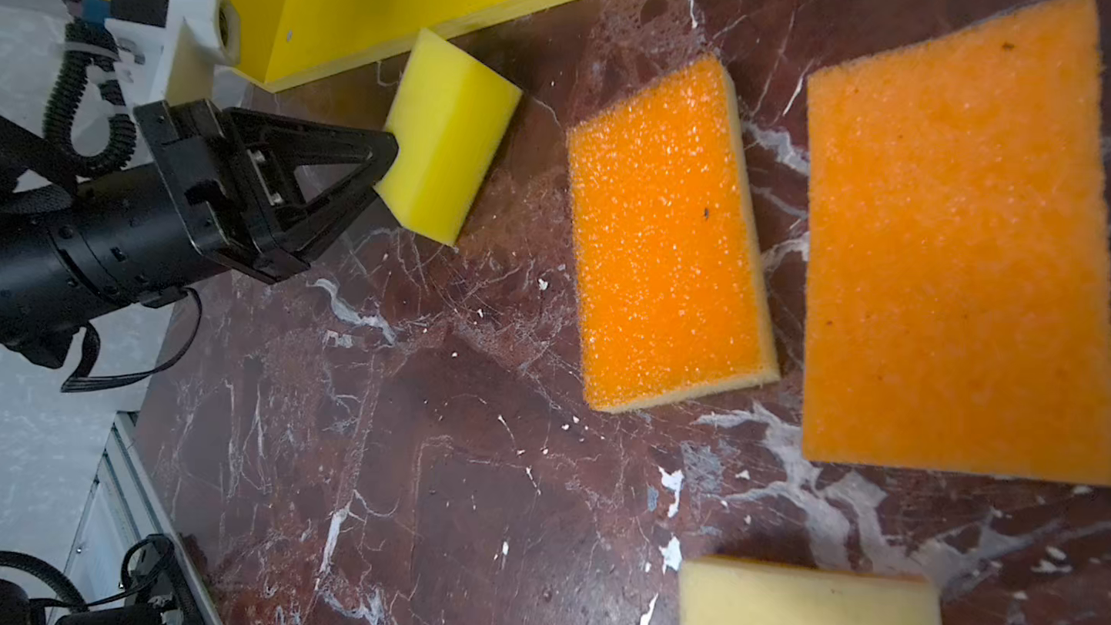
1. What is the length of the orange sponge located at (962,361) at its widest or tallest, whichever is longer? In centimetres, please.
Roughly 11.2 cm at its longest.
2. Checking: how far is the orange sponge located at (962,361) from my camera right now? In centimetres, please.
Depth: 13.3 cm.
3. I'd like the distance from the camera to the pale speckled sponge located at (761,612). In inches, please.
Approximately 5.8 in.
